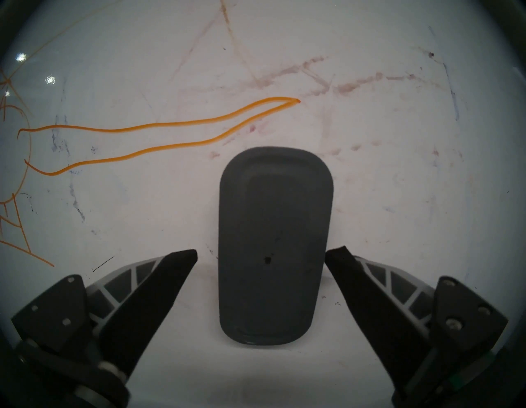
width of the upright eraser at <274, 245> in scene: 2.3 inches.
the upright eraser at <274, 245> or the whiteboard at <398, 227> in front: The upright eraser.
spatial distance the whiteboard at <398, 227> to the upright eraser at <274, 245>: 3.7 inches.
